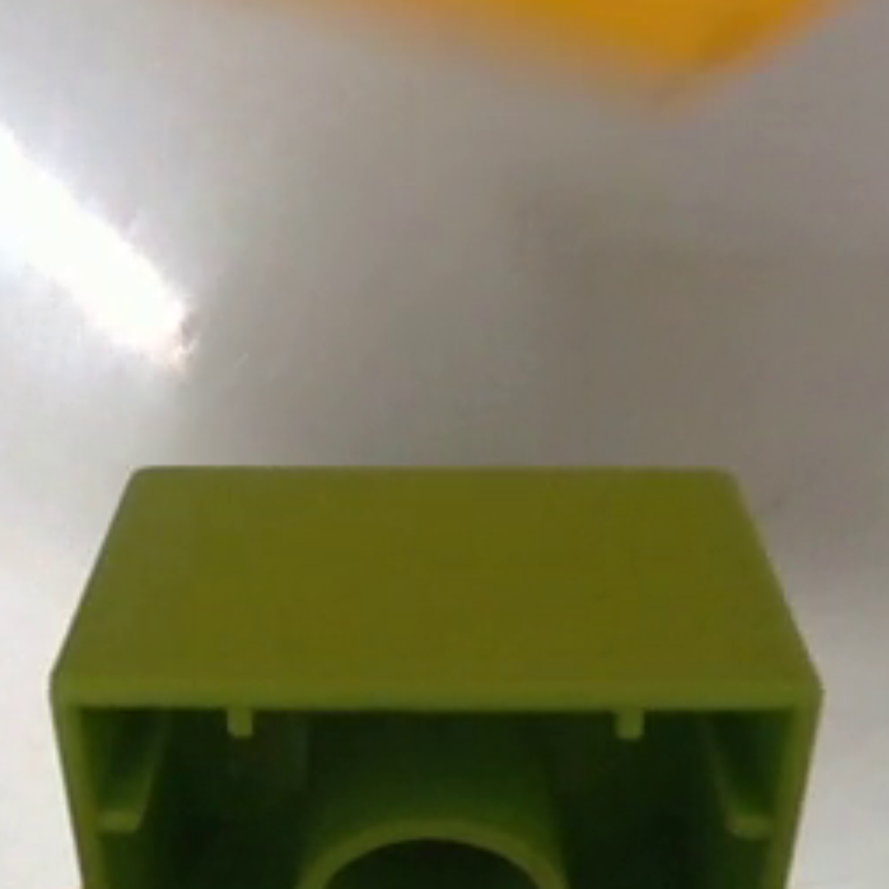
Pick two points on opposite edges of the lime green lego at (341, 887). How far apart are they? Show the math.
Real size ≈ 2.9 cm
Opposite edges: (89, 887), (782, 887)
Size in the image = 782 - 89 = 693 px
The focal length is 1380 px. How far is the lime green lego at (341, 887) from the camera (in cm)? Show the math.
Distance from the camera = focal length × real size / size in the image = 1380 × 2.9 / 693 = 5.8 cm
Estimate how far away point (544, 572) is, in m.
0.06
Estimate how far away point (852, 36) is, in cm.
9.8
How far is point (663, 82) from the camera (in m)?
0.10
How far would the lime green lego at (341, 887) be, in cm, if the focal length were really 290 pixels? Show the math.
Distance from the camera = focal length × real size / size in the image = 290 × 2.9 / 693 = 1.2 cm
